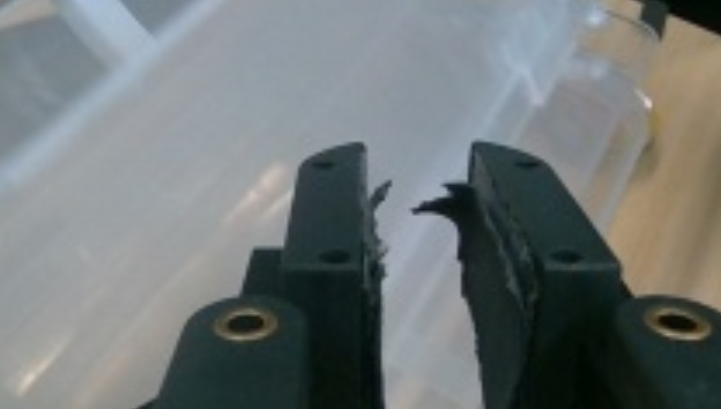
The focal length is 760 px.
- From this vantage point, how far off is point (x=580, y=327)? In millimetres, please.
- 82mm.
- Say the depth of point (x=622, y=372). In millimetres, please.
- 73mm.
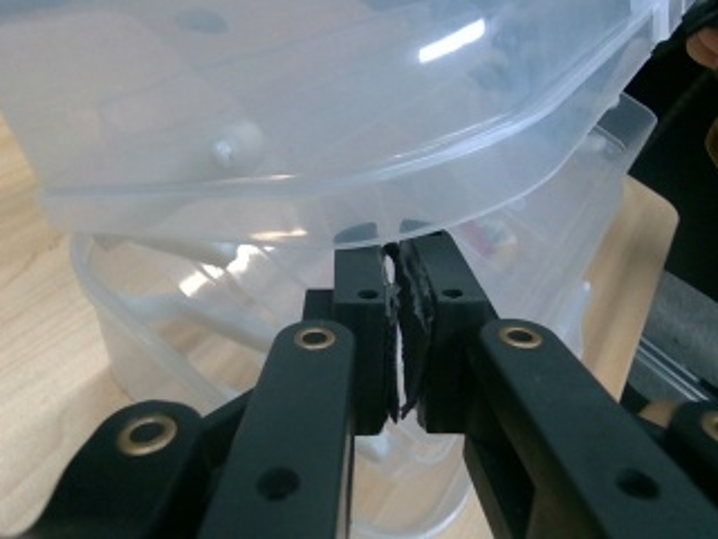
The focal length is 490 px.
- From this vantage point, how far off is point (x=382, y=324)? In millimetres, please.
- 84mm.
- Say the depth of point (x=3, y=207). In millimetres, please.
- 309mm.
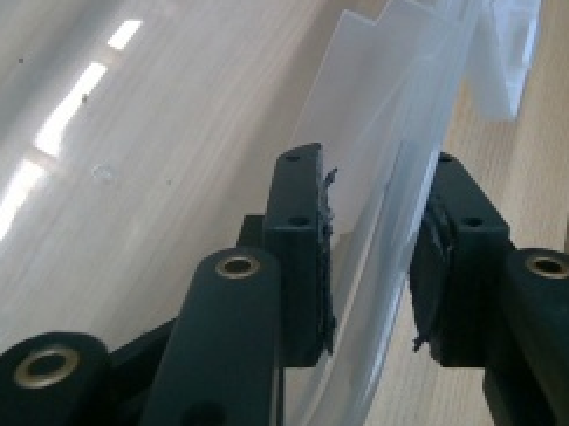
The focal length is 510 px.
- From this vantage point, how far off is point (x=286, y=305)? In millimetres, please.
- 82mm.
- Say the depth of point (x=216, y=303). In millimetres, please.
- 69mm.
